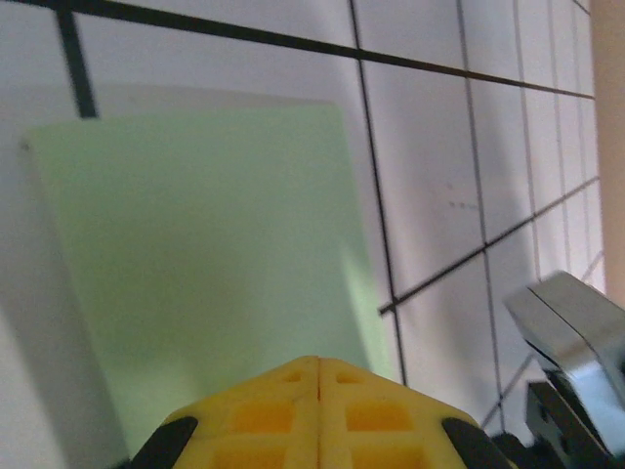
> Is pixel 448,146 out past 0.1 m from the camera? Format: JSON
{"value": true}
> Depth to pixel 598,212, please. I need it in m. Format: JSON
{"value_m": 0.495}
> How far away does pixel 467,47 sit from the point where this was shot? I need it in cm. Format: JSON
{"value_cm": 21.7}
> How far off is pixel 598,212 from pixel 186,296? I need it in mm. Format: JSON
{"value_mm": 570}
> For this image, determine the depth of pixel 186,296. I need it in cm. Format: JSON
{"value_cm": 9.6}
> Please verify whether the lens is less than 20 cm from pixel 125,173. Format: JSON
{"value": true}
